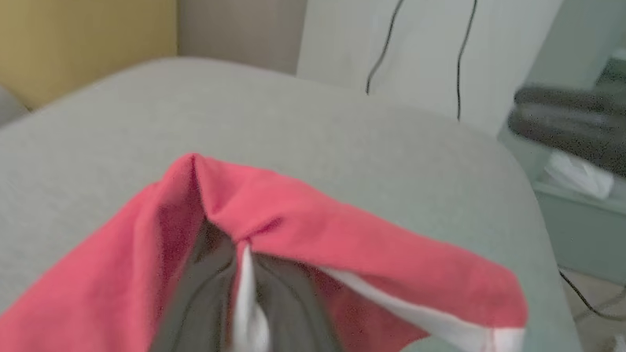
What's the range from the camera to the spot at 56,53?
43.6 cm
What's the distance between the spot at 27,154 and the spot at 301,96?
26.9 cm
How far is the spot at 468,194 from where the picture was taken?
33.2 cm
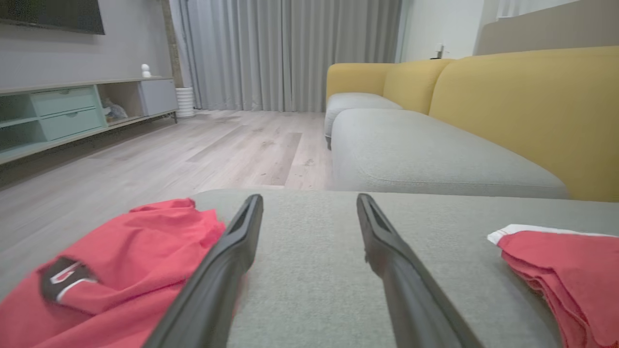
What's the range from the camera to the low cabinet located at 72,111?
151.3 cm
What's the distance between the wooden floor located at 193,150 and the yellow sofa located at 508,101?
192.5 cm
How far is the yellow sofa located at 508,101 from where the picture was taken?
85.3 cm
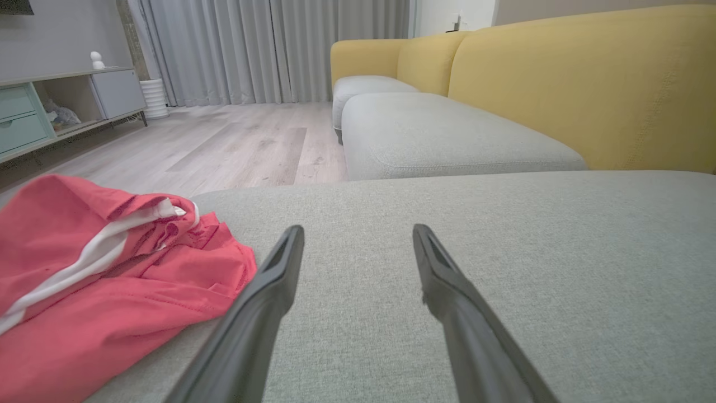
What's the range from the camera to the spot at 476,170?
62.6 cm
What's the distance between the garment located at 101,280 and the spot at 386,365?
20.8 cm
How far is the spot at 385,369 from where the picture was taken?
17.8 cm
